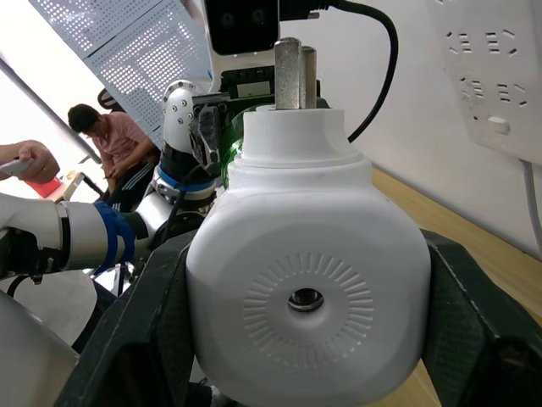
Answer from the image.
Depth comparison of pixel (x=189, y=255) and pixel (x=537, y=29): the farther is pixel (x=537, y=29).
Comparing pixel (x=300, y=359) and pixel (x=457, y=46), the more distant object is pixel (x=457, y=46).
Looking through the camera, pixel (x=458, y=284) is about 6.5 centimetres away.
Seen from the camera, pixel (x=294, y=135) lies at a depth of 7.3 centimetres.
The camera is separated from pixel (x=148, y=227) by 35.7 centimetres.
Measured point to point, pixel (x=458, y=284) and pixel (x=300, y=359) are 3.9 centimetres apart.
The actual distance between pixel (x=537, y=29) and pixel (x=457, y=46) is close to 6.7 centimetres.
